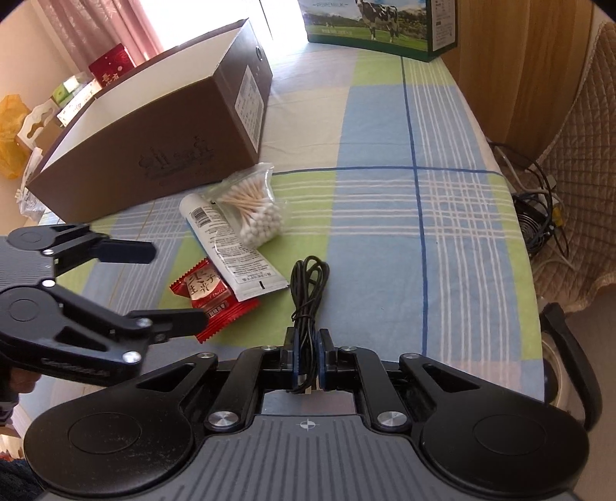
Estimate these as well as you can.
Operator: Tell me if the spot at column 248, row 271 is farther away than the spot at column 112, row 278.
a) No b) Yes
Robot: a
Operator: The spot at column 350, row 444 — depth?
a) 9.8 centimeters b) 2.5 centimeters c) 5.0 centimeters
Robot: c
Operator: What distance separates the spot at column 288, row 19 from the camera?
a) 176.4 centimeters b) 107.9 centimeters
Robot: b
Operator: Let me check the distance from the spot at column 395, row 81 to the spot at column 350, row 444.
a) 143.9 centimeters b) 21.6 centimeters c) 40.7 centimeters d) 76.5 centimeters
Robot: c
